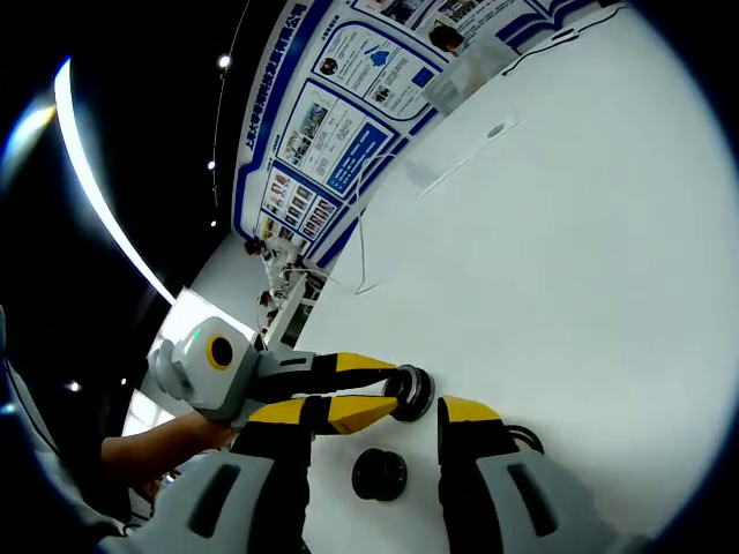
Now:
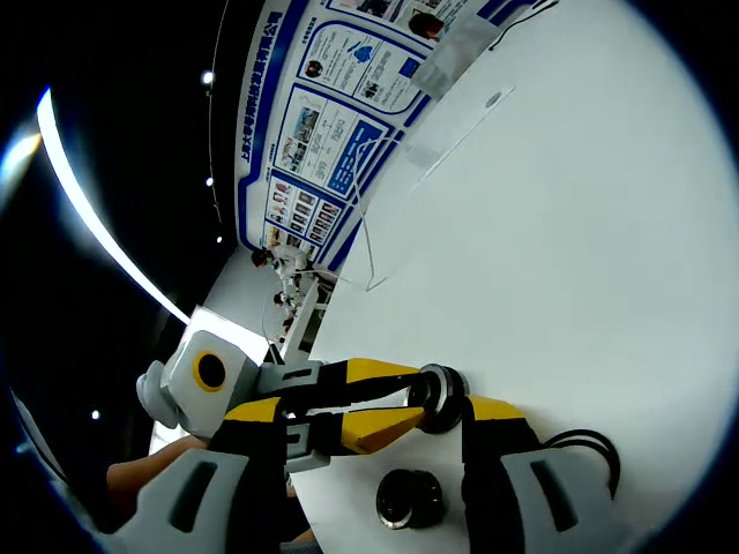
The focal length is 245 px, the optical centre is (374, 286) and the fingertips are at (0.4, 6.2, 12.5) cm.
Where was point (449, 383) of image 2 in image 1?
[419, 381]
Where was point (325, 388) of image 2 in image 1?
[316, 374]
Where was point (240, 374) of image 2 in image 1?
[244, 357]
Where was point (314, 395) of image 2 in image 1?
[307, 380]
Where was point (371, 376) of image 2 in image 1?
[356, 367]
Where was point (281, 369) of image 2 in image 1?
[278, 357]
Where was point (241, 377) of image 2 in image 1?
[245, 360]
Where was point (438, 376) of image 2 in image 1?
[410, 375]
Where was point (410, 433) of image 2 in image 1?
[384, 419]
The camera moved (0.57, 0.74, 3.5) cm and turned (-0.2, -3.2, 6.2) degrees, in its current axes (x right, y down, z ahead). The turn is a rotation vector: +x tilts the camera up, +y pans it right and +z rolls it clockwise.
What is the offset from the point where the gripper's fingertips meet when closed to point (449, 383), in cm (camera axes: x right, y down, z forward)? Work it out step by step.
In image 1: (419, 381)
Lens distortion: small
With the camera's turn undone = (419, 381) rotated by (0.2, 3.2, -6.2) degrees = (443, 375)
Parallax in y = 375 - 383 = -8 px, too small to triangulate
Depth ≈ 12.4 cm
Right of the camera ≈ 4.2 cm
Down from the camera ≈ 5.4 cm
Offset = (right, down, depth) - fingertips = (4.2, 5.4, 12.4) - (0.4, 6.2, 12.5) = (3.8, -0.8, -0.1) cm
Is that point where the fingertips would close? maybe
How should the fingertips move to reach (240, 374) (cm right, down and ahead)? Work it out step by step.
In image 1: (244, 357)
Lens distortion: too large to triangulate
Depth ≈ 14.5 cm
Right of the camera ≈ -9.4 cm
Down from the camera ≈ 6.2 cm
Offset = (right, down, depth) - fingertips = (-9.4, 6.2, 14.5) - (0.4, 6.2, 12.5) = (-9.8, 0.0, 2.0) cm
Is that point where the fingertips would close? no
